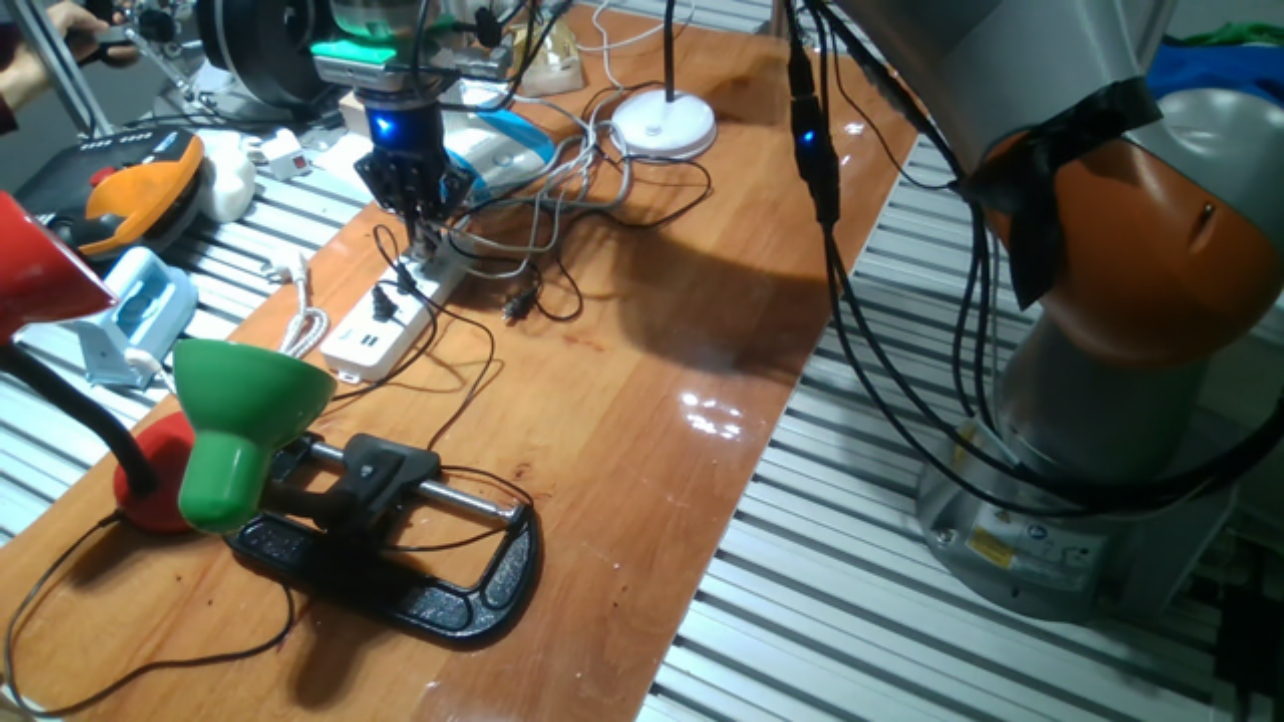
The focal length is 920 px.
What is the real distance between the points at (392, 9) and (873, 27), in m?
0.47
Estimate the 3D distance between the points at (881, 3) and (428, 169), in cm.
54.8
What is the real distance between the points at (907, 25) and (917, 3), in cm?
1.5
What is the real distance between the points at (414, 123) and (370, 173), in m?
0.11
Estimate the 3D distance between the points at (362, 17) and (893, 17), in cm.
50.3
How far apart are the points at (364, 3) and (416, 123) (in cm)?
12.6
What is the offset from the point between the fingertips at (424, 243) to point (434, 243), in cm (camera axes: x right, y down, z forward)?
1.5, 0.2, -1.5
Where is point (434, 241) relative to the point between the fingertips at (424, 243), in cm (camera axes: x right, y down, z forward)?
1.5, 0.0, -1.6
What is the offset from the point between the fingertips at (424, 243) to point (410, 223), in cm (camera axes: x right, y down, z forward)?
-1.2, -2.0, -1.4
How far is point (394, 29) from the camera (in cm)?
84.7
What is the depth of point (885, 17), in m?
0.56
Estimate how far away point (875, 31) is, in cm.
57.1
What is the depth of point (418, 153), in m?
0.95
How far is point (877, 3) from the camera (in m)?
0.55
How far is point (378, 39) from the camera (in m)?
0.86
